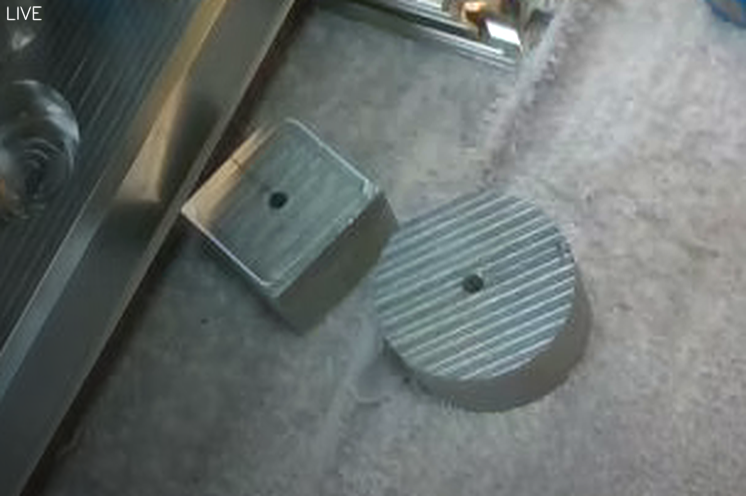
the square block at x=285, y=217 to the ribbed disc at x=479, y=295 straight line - 56 mm
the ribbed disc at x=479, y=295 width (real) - 49 mm
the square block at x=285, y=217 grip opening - 48 mm
